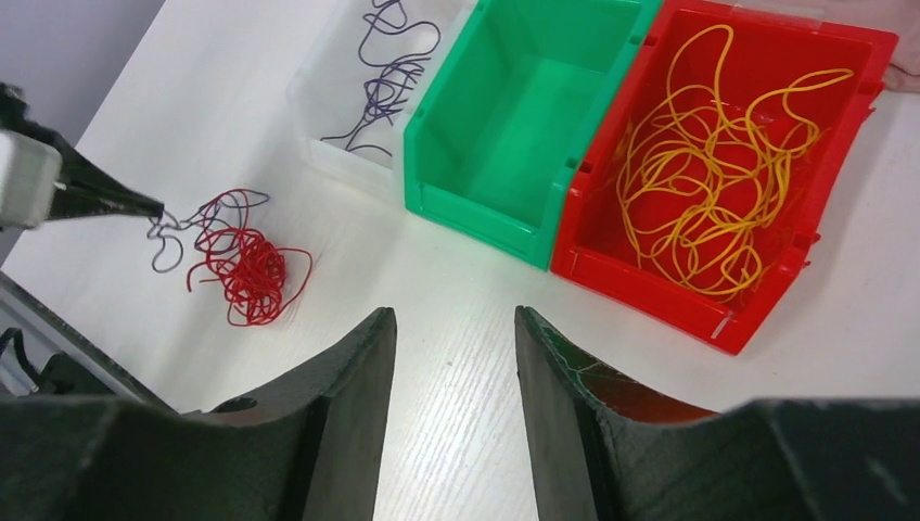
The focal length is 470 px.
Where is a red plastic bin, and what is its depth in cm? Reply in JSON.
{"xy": [787, 48], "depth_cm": 26.2}
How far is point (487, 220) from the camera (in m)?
0.321
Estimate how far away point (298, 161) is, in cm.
44.8
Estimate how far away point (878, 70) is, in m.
0.237
